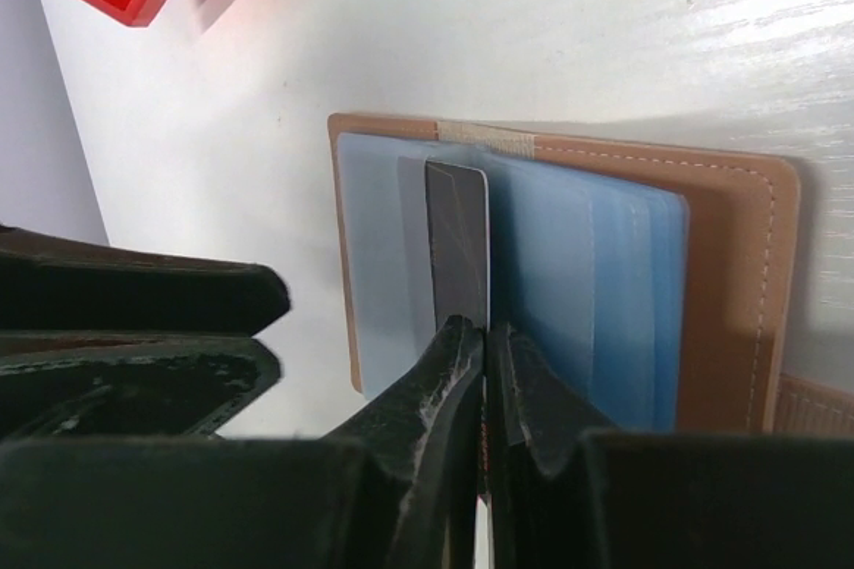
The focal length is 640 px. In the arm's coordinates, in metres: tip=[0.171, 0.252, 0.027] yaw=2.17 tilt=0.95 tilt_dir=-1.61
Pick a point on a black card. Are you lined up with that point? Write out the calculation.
Black card: at (457, 185)
Spot straight below the gripper: (486, 334)
Error right in the image ≈ -0.012 m
Error up in the image ≈ 0.034 m
Image right, in the arm's axes = (cos(yaw), sin(yaw)) = (cos(2.17), sin(2.17)) = (-0.564, 0.826)
Image up, in the arm's axes = (-sin(yaw), cos(yaw)) = (-0.826, -0.564)
Move = error right × image right + error up × image up = -0.012 × (-0.564, 0.826) + 0.034 × (-0.826, -0.564) = (-0.021, -0.029) m
Target = tip + move = (0.171, 0.252) + (-0.021, -0.029) = (0.150, 0.223) m
Length of the move = √((-0.021)² + (-0.029)²) = 0.036 m
Lined up (within 0.02 m)? 0.036 ≥ 0.02, so no
